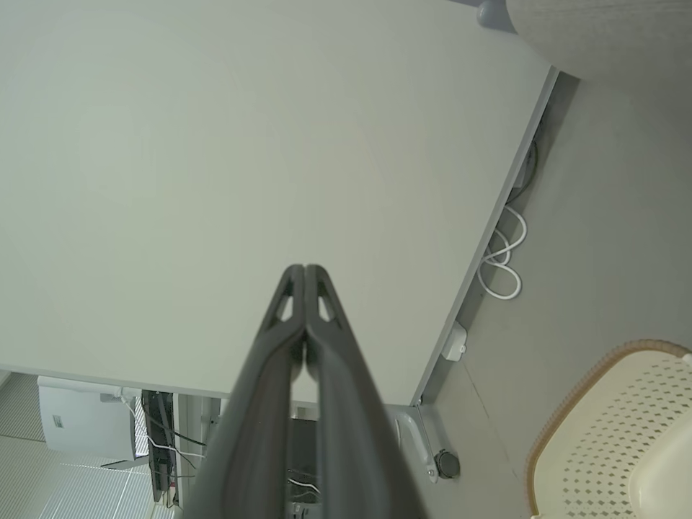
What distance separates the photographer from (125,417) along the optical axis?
4.002ft

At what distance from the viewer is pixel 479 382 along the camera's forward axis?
34.28 inches

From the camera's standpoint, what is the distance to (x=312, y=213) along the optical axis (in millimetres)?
725

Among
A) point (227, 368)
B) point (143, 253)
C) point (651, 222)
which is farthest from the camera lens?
point (227, 368)

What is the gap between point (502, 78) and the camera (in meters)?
0.65

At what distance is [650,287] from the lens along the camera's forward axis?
52.1 centimetres

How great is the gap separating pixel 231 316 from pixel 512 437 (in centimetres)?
65.6

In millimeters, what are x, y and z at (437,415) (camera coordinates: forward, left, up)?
(1034, -258, -446)

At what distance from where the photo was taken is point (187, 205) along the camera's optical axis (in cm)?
68.6

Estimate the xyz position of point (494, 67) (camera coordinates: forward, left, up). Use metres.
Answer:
(0.639, -0.260, 0.339)

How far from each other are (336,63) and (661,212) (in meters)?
0.54

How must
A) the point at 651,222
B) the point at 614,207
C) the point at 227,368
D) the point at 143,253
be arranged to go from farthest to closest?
the point at 227,368 → the point at 143,253 → the point at 614,207 → the point at 651,222

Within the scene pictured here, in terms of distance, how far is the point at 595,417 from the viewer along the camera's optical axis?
0.44 metres

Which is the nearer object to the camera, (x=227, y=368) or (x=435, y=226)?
(x=435, y=226)

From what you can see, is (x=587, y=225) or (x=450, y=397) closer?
(x=587, y=225)

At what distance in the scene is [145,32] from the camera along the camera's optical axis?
0.54 meters

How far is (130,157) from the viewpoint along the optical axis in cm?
62.7

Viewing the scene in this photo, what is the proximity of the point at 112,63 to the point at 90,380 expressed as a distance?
2.606 ft

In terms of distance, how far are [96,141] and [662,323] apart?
94.5cm

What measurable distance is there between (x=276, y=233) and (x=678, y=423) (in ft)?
2.20

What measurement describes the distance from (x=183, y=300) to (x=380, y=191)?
0.51m

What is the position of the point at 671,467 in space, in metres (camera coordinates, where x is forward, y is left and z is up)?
(0.444, -0.397, -0.253)

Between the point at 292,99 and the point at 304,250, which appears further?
the point at 304,250
